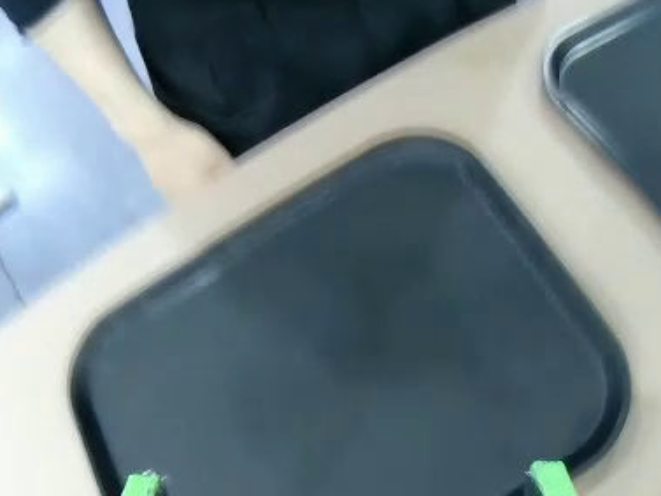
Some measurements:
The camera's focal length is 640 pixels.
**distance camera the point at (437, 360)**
39.4 centimetres

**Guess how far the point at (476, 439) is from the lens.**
36.6 centimetres

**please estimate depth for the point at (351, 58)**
52.7 centimetres

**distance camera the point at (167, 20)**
50.1 centimetres

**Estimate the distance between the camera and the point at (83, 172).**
175.5 centimetres

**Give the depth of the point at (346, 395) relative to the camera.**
39.9 centimetres

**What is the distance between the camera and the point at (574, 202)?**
42.0 centimetres

